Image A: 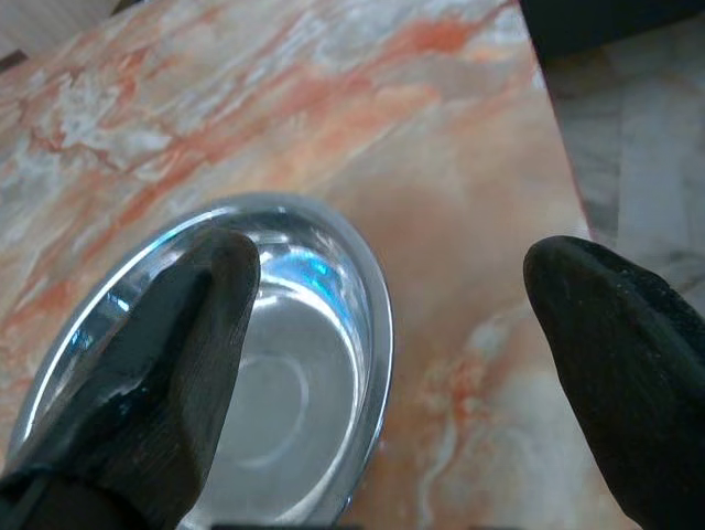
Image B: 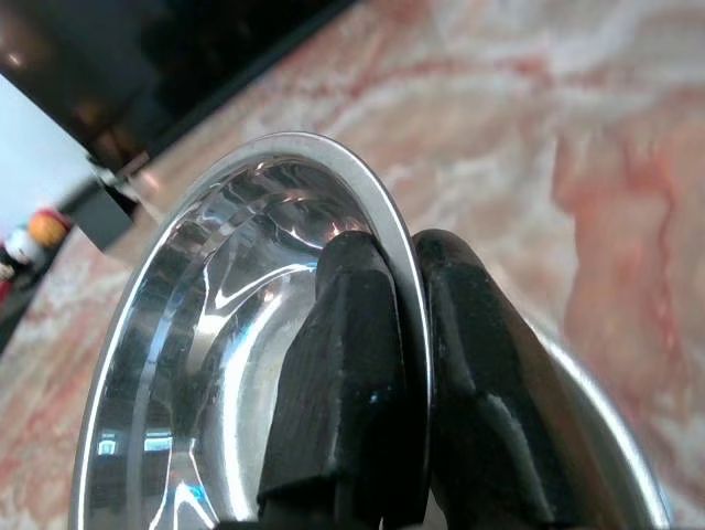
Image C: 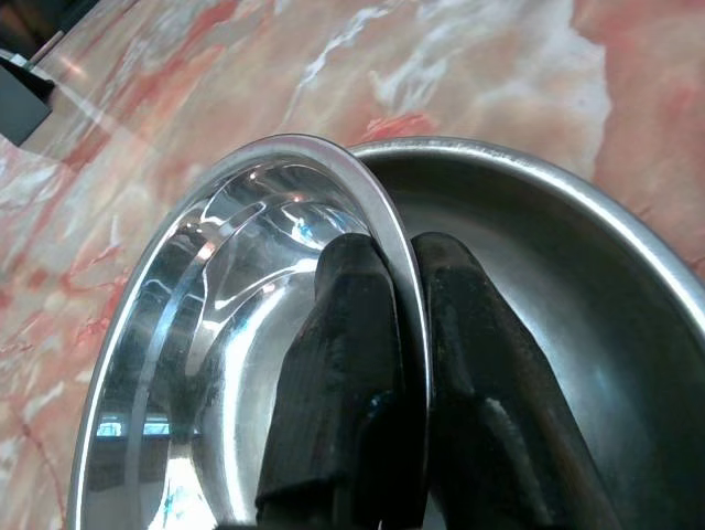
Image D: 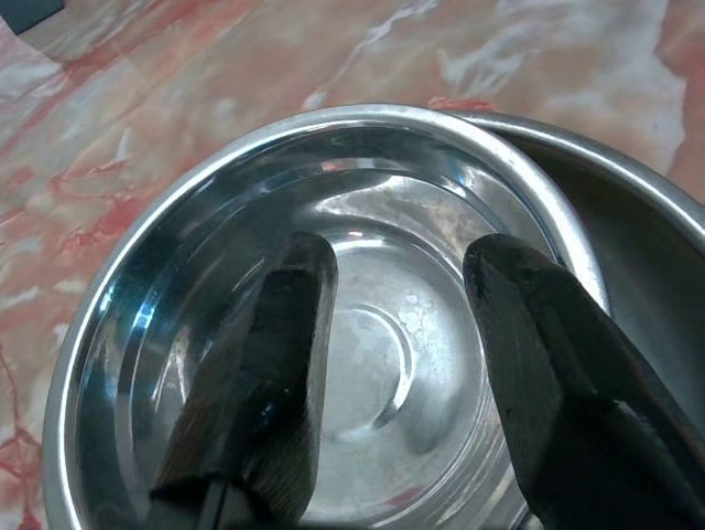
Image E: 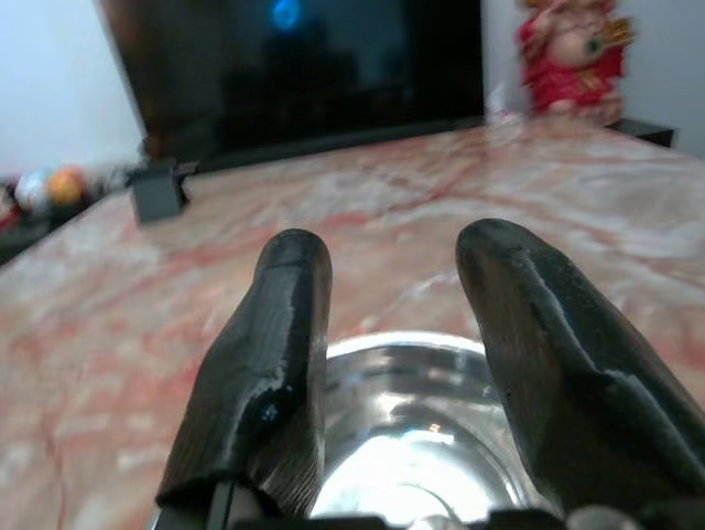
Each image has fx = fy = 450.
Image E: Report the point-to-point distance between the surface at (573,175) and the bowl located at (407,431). 43.1cm
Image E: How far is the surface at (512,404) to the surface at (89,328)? 40.5cm
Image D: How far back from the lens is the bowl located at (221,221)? 16.6cm
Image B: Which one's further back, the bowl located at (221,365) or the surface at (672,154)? the surface at (672,154)
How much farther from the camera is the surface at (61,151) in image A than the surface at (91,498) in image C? 27.9cm
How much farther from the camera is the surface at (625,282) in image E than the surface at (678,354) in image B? 16.5cm
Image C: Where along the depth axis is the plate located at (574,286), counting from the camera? 11.6cm
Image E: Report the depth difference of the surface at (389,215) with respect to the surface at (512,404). 42.2cm
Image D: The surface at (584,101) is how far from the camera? 17.8cm
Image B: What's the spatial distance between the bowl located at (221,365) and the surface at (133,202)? 59.5cm
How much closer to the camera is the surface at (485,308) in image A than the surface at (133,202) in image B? 51.2cm
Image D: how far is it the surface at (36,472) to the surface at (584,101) 26.1cm
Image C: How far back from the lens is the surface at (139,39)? 43.9cm
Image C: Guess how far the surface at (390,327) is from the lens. 6.4cm
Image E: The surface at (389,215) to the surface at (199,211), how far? 30.3cm
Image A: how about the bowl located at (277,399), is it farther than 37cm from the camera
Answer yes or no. no
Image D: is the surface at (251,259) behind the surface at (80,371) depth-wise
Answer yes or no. yes
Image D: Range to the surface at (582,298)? 6.7cm
